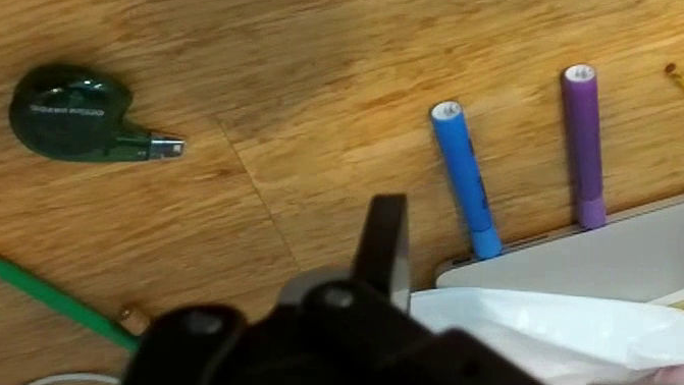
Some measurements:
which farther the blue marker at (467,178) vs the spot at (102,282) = spot at (102,282)
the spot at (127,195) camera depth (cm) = 46
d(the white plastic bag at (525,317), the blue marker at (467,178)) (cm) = 12
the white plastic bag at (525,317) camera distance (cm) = 49
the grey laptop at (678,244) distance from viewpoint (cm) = 48
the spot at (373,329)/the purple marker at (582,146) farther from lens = purple marker at (582,146)
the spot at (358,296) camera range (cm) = 12
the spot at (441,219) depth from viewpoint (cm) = 47
